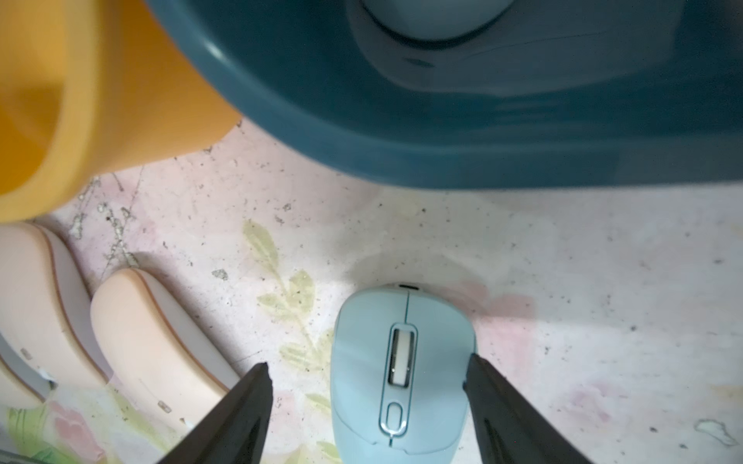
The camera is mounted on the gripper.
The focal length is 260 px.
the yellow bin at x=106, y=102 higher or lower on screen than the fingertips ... higher
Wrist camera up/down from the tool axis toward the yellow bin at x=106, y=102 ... up
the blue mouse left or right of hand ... right
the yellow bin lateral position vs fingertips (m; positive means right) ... -0.05
